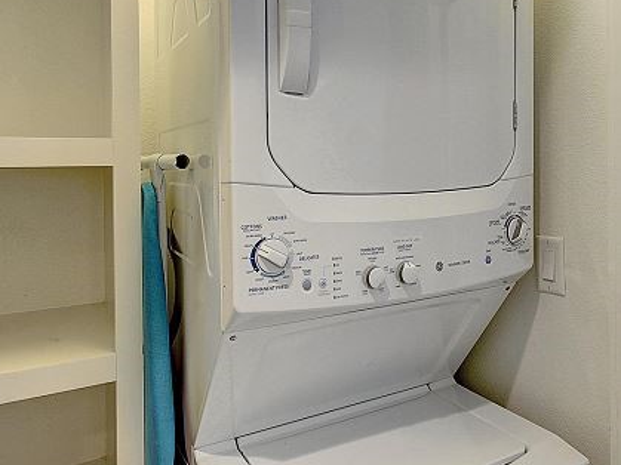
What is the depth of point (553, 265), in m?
1.467
